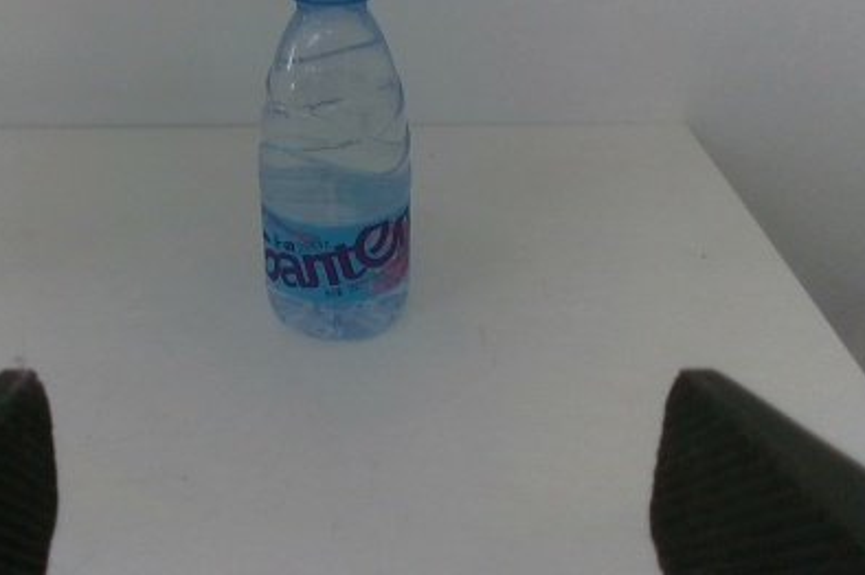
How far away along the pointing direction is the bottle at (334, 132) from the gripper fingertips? 11.1 inches
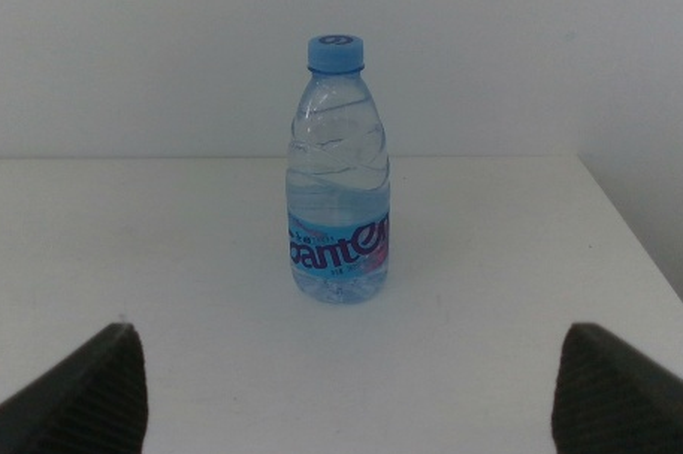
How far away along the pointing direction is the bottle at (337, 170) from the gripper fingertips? 11.1 inches
